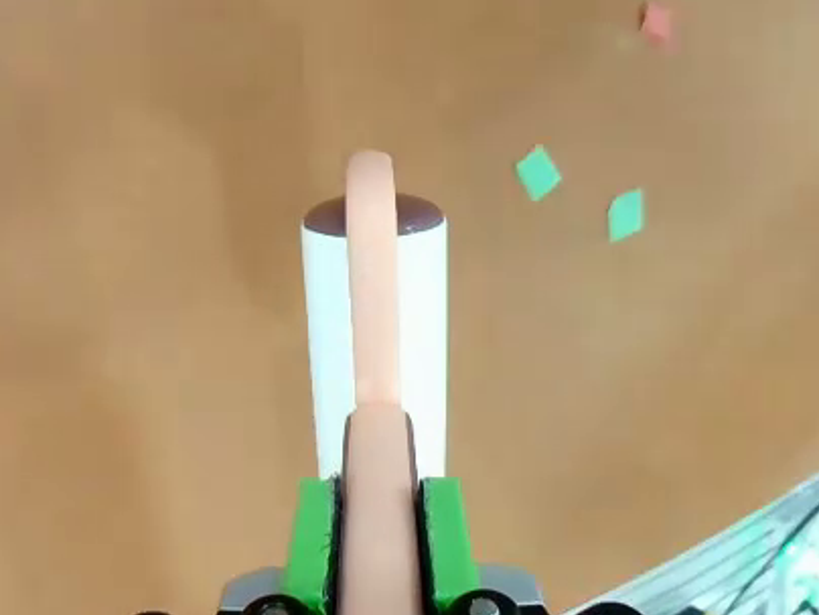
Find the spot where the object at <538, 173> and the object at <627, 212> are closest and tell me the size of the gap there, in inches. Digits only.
1.6
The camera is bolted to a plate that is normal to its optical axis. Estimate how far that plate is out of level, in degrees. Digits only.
28
